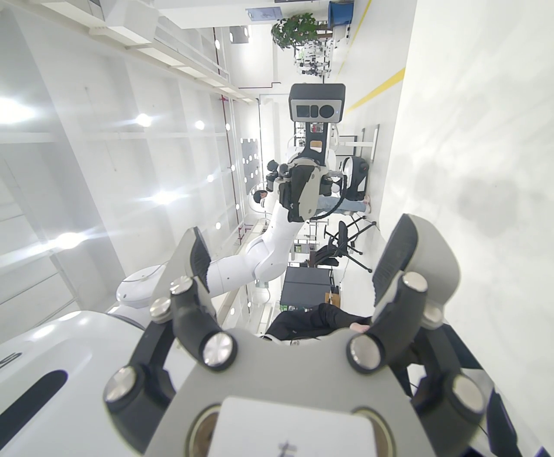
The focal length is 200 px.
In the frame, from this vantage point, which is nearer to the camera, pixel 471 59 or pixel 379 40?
pixel 471 59

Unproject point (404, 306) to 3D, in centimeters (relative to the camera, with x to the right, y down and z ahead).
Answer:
(3.8, 3.2, 6.6)

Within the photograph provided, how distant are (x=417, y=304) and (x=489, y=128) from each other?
0.27 meters

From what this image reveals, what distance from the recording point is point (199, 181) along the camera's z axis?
211.08 inches

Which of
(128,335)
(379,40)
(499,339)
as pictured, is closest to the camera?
(499,339)

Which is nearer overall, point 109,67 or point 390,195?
point 390,195

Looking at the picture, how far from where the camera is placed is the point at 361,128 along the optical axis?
10.751 ft

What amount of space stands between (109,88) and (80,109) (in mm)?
731

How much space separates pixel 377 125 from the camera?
8.285 feet

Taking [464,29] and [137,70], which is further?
[137,70]

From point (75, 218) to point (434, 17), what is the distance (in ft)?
14.93

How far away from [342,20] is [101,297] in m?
6.88

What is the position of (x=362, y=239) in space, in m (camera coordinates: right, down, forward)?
(1.134, 0.426, 3.193)

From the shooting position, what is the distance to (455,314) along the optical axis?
0.25 metres

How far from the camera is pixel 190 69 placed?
15.546ft

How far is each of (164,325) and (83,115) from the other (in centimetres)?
487.5

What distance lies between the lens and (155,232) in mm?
4168

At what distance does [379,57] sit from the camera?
99.30 inches

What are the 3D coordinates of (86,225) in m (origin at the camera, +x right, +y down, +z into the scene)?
(-3.382, 0.186, 3.155)

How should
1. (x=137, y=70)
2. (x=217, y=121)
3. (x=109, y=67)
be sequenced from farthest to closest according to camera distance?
(x=217, y=121), (x=137, y=70), (x=109, y=67)

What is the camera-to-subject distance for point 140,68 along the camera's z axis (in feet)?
13.13

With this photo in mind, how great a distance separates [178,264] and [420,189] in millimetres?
382

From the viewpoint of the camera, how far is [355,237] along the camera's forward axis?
289.3 centimetres
